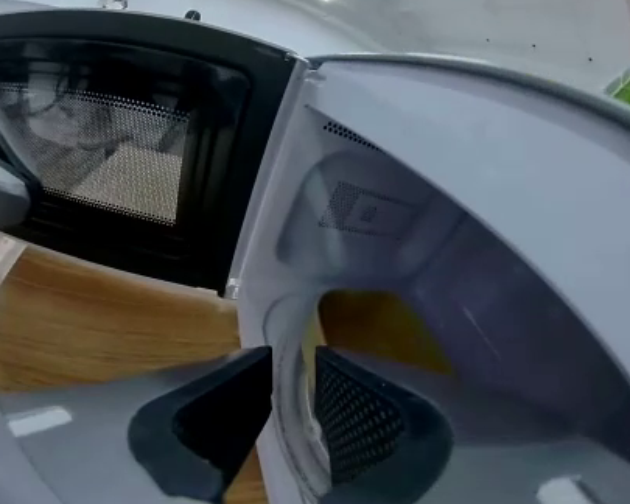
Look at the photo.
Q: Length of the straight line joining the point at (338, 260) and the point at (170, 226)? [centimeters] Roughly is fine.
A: About 19 centimeters apart.
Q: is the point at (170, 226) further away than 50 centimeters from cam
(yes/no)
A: no
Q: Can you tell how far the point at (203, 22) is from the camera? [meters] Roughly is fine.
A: I'd estimate 0.10 meters.
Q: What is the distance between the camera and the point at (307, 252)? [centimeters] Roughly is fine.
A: Its depth is about 26 centimeters.
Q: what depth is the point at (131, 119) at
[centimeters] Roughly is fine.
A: I'd estimate 13 centimeters.
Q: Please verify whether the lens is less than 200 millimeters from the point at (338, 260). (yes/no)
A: no
